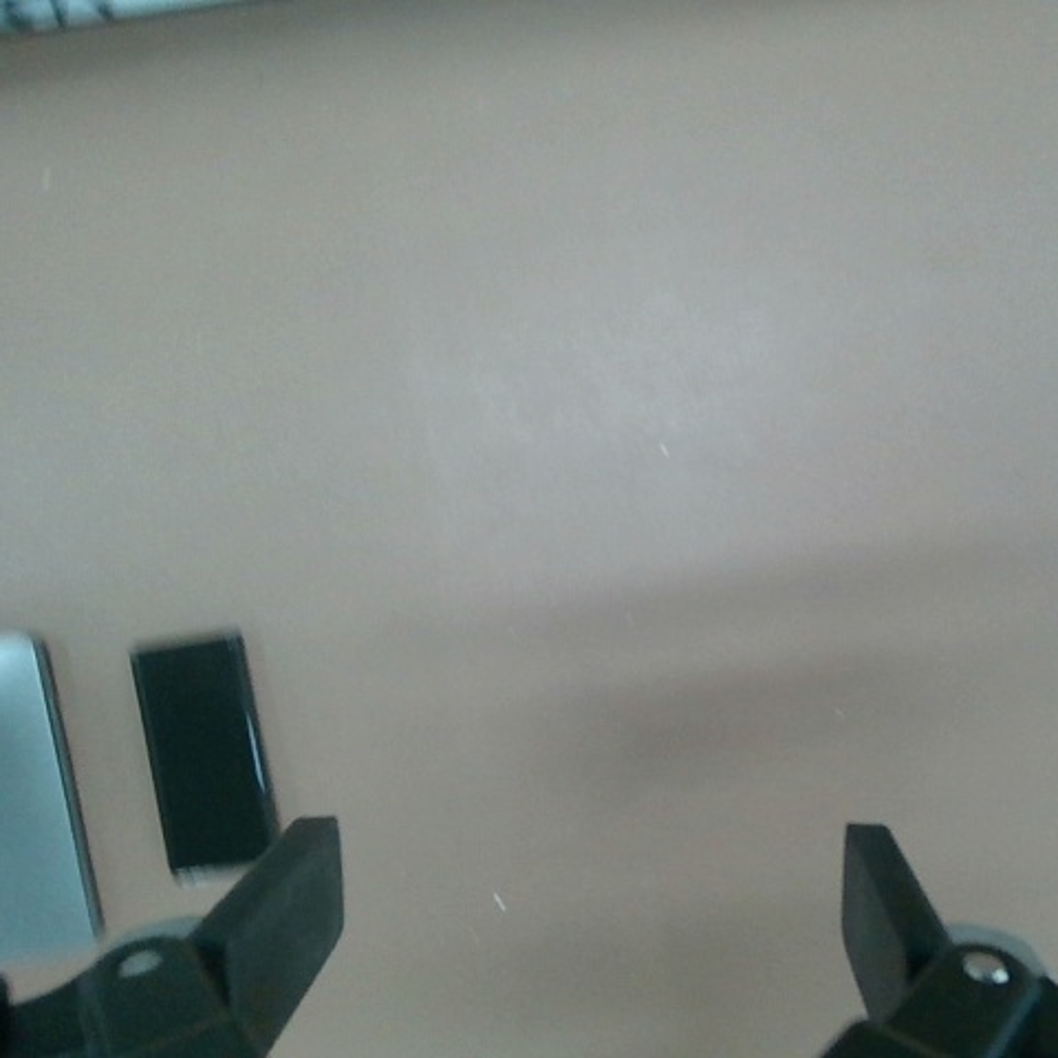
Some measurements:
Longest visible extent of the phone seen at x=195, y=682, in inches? 6.1
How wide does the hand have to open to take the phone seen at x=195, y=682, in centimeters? 7.6
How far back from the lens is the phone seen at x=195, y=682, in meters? 0.553
